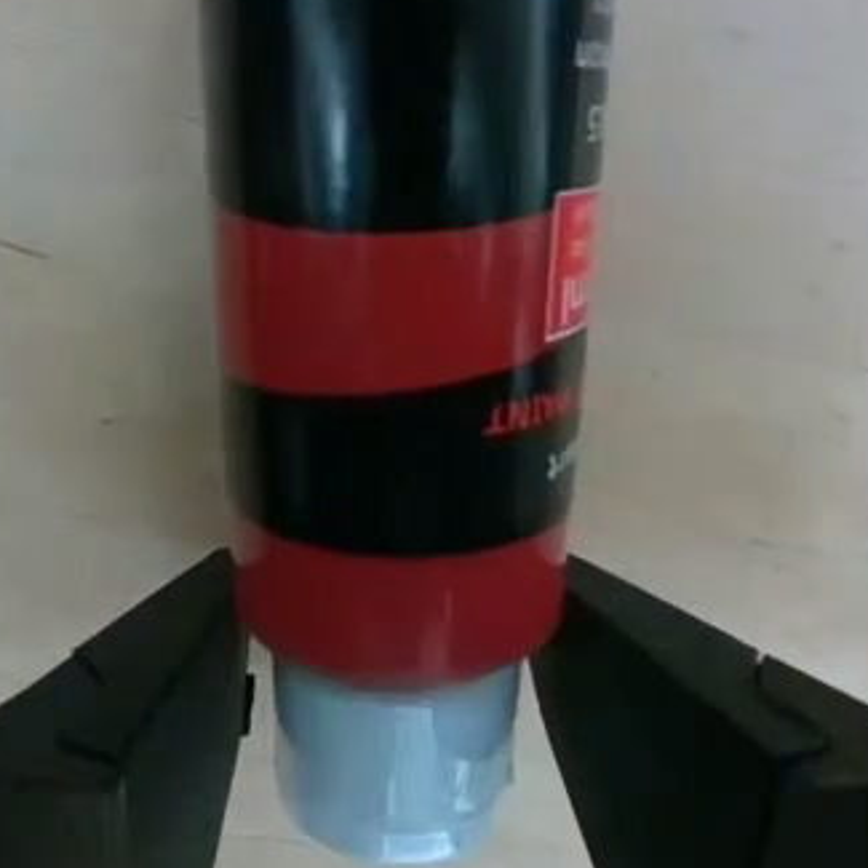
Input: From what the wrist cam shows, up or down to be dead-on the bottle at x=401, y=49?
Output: Up.
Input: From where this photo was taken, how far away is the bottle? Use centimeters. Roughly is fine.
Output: 6 cm.
